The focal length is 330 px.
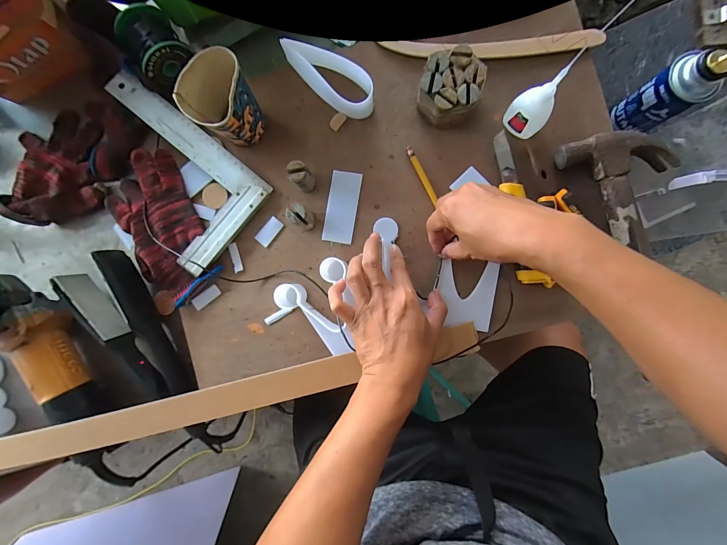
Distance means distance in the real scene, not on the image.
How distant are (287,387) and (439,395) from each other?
0.89m

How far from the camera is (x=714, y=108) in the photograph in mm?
388

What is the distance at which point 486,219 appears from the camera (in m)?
0.31

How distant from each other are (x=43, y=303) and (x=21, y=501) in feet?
4.64

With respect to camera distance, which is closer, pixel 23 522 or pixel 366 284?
pixel 366 284

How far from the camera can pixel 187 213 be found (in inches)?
17.36

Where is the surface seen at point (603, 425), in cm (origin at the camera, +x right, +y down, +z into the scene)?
(81.3, 52.2, 111.4)

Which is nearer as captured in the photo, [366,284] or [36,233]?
[366,284]

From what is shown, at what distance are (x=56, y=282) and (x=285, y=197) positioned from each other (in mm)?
301

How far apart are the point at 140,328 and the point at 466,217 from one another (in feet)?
1.38

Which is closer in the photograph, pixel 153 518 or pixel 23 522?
pixel 153 518

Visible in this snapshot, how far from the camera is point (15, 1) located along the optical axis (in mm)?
371

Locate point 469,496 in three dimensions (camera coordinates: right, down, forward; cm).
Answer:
(11.7, 24.9, 36.5)

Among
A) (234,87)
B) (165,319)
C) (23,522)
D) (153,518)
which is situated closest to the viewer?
(234,87)

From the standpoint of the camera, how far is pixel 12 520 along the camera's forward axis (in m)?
1.20

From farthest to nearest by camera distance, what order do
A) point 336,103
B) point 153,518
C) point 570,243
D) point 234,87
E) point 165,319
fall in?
point 153,518
point 165,319
point 336,103
point 234,87
point 570,243

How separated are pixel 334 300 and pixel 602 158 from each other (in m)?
0.35

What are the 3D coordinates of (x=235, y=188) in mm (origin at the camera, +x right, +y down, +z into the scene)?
(-167, -109, 428)

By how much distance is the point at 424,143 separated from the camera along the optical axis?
42.6 centimetres

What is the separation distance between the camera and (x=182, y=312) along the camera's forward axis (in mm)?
437

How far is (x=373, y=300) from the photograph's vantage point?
0.35 m

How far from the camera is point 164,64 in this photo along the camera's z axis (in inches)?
16.58

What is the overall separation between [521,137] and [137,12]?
20.14 inches
